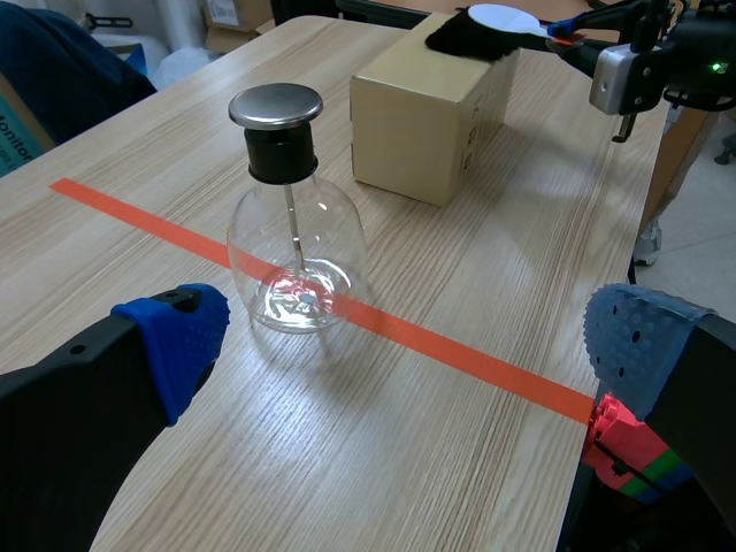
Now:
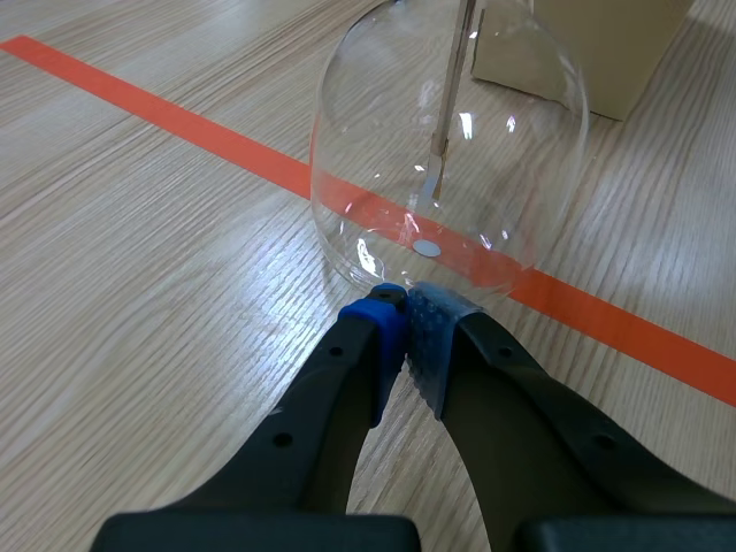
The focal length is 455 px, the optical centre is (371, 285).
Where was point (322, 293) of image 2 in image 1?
[246, 328]
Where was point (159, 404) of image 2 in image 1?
hidden
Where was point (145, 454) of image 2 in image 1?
hidden
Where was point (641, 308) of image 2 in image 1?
[424, 323]
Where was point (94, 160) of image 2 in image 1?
[116, 259]
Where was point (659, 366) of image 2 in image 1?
[426, 354]
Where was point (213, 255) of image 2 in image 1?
hidden
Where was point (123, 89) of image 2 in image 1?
[131, 210]
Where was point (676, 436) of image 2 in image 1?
[425, 388]
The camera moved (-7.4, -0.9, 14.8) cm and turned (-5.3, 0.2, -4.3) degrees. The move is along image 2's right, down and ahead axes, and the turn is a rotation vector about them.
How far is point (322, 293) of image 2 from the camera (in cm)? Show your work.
Same point in image 1: (246, 328)
Lens distortion: small
With the camera's turn undone = (246, 328) rotated by (5.3, -0.2, 4.3) degrees = (243, 276)
Shift in x = 243 - 322 = -79 px
Pixels from centre = 243 - 371 = -128 px
Depth = (focal length × move right - pixels from centre × move ahead) / shift = (455 × (-7.4) - (-128) × 14.8) / (-79) = (-3367 - (-1894.4)) / (-79) = -1472.6 / (-79) = 18.6 cm
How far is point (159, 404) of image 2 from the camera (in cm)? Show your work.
Same point in image 1: hidden, so can't triangulate
Depth ≈ 15.5 cm
